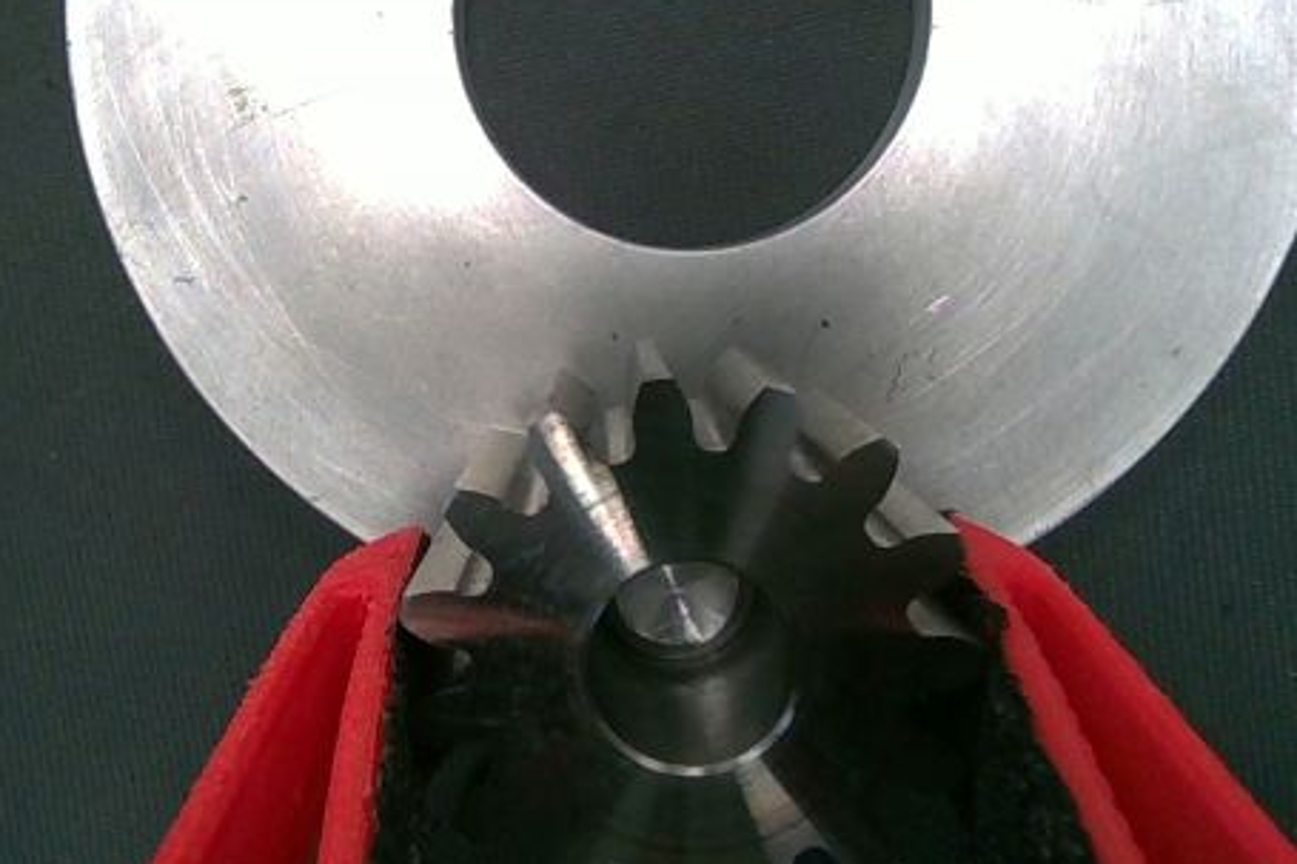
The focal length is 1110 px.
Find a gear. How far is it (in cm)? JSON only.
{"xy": [696, 634], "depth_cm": 8.6}
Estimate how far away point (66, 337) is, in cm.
12.8
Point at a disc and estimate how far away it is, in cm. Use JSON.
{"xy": [1027, 286], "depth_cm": 11.7}
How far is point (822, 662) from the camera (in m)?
0.078
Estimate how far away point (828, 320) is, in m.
0.119
